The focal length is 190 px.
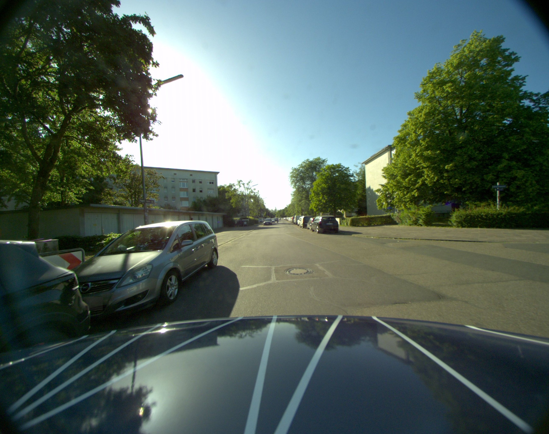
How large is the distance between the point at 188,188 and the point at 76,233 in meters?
46.6

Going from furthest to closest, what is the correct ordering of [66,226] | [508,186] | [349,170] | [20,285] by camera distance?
[349,170], [508,186], [66,226], [20,285]

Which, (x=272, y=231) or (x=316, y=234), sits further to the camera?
(x=272, y=231)

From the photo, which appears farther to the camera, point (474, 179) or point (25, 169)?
point (474, 179)

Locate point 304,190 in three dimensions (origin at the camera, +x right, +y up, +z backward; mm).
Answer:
(9746, 9621, -65318)

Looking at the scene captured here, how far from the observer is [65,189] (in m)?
15.7

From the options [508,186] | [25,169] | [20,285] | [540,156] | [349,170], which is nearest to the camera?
[20,285]

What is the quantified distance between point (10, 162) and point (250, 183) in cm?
5924

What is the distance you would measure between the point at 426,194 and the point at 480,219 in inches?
191

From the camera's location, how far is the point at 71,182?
16.5 m

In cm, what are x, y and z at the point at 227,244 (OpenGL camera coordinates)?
(-335, -178, -1348)

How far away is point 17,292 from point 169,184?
5838cm

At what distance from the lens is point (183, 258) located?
4351mm

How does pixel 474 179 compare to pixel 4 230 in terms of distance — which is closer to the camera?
pixel 4 230

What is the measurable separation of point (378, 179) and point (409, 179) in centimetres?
1712

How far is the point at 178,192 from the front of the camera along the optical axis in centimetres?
5371

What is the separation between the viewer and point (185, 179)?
180 feet

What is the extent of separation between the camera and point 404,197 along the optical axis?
19.7 metres

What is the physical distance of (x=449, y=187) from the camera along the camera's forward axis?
16.4m

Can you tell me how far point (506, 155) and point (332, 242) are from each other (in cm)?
1572

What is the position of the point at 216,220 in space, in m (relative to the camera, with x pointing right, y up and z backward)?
(-11.04, -0.30, -35.84)

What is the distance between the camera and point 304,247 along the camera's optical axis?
1006 centimetres

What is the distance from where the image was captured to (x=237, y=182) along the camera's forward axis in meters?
67.1
